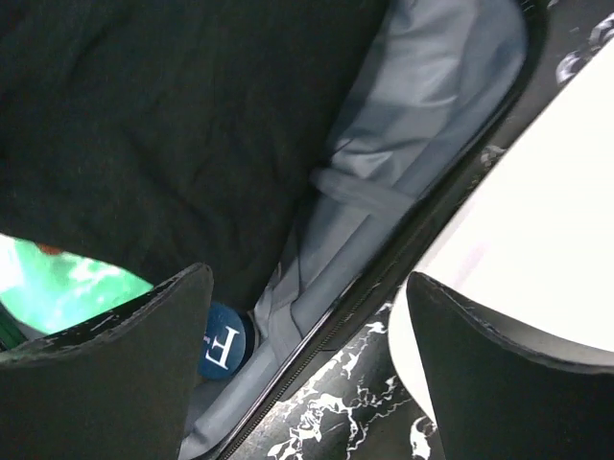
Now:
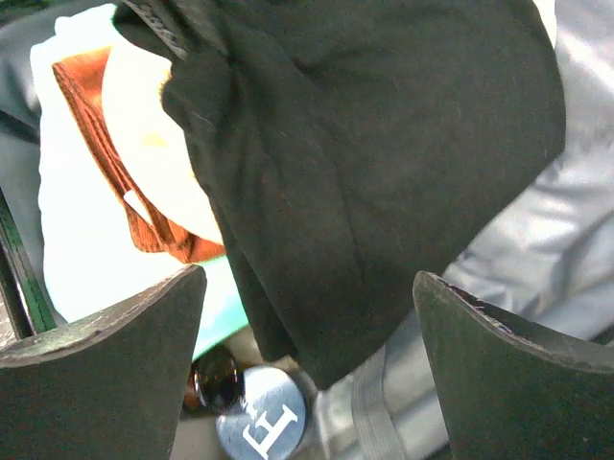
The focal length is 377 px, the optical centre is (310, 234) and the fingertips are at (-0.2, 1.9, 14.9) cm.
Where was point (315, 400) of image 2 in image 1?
[254, 312]
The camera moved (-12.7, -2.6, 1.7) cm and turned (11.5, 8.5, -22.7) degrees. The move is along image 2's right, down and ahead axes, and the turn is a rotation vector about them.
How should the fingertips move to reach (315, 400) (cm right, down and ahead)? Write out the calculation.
Same point in image 1: (254, 312)
Lens distortion: small
Without the rotation = (254, 312) rotated by (-11.5, -8.5, 22.7) degrees = (147, 355)
Shift in x = 147 − 315 = -168 px
Pixels from centre = 147 − 310 = -163 px
Depth = (focal length × move right − pixels from centre × move ahead) ÷ shift = (377 × (-12.7) − (-163) × 1.7) ÷ (-168) = (-4787.9 − (-277.1)) ÷ (-168) = -4510.8 ÷ (-168) = 26.9 cm
Right of the camera = (x − centre x) × depth ÷ focal length = (315 − 310) × 26.9 ÷ 377 = 0.4 cm
Down from the camera = (y − centre y) × depth ÷ focal length = (400 − 234) × 26.9 ÷ 377 = 11.8 cm
Offset = (right, down, depth) − fingertips = (0.4, 11.8, 26.9) − (-0.2, 1.9, 14.9) = (0.6, 9.9, 12.0) cm
Between the fingers? no
